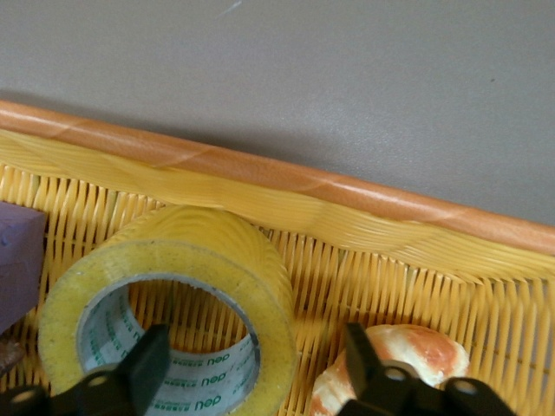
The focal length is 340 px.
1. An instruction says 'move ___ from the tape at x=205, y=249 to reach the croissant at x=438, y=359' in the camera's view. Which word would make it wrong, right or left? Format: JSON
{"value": "left"}
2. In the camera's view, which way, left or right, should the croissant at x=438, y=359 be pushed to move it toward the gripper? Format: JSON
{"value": "left"}
